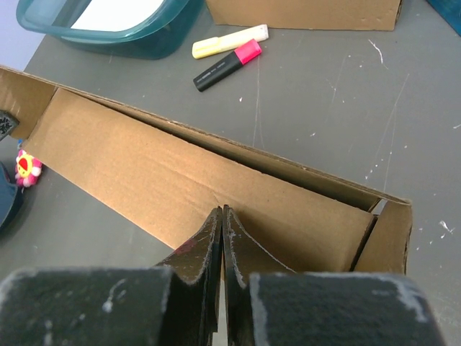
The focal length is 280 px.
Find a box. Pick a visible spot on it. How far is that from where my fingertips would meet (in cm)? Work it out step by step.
Where the fingertips would meet: pixel (223, 213), depth ≈ 14.9 cm
Box: pixel (327, 14), depth ≈ 35.9 cm
Forward = object depth − fingertip depth = 35.9 − 14.9 = 21.0 cm
Right of the fingertips ≈ 12.8 cm
Down from the fingertips ≈ -22.7 cm
Total distance = √(forward² + right² + down²) = √(21.0² + 12.8² + (-22.7)²) = 33.5 cm
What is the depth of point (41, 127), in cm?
22.5
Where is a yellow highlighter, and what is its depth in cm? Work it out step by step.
Position in the image: (204, 48)
Edges: (191, 52), (267, 31)
Span in the image = √((267 − 191)² + (52 − 31)²) = 79 px
Physical span ≈ 11.7 cm
Distance = focal length × physical span ÷ span in the image = 280 × 11.7 ÷ 79 = 41.5 cm
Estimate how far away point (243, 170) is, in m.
0.159
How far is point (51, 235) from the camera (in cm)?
42.4
